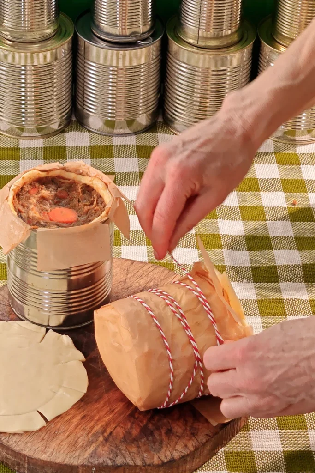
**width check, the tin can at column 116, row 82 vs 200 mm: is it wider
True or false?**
false

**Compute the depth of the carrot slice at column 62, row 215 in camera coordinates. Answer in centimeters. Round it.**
It's roughly 80 cm from the lens.

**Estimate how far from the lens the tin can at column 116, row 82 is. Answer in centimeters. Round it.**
Close to 119 cm.

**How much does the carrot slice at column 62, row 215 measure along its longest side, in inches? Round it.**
close to 1 in

